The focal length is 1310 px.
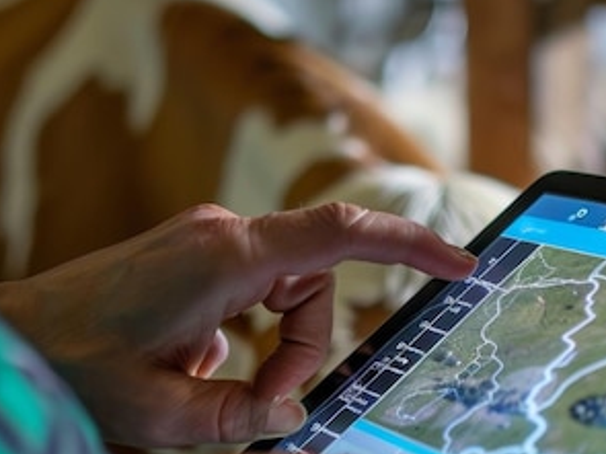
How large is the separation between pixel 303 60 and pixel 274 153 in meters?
0.12

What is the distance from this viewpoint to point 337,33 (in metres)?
3.89

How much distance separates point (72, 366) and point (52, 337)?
0.05 feet

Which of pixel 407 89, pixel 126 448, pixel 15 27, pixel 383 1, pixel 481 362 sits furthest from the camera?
pixel 383 1

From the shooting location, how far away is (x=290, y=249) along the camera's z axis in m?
0.44

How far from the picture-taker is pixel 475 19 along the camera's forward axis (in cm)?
115

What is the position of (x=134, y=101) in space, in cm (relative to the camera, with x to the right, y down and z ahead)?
(-12, -9, 99)

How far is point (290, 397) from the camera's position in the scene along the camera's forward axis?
1.59 feet

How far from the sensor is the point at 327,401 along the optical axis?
45 centimetres

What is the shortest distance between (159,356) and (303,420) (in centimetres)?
6

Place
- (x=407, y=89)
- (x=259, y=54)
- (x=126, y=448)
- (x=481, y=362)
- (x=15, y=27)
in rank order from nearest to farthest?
(x=481, y=362) < (x=126, y=448) < (x=259, y=54) < (x=15, y=27) < (x=407, y=89)

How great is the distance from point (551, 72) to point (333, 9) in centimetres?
277

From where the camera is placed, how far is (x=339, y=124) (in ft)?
2.79

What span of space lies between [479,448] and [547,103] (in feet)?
2.56

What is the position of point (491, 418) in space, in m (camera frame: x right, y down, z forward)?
(0.06, 0.06, 0.39)

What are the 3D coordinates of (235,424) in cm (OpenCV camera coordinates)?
(-2, 7, 48)

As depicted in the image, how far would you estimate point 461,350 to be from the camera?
43 centimetres

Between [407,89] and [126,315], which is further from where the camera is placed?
[407,89]

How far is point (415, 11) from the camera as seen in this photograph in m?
3.05

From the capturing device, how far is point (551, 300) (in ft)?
1.38

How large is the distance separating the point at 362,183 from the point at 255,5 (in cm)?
44

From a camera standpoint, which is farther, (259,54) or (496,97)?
(496,97)

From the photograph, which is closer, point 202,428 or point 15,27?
point 202,428
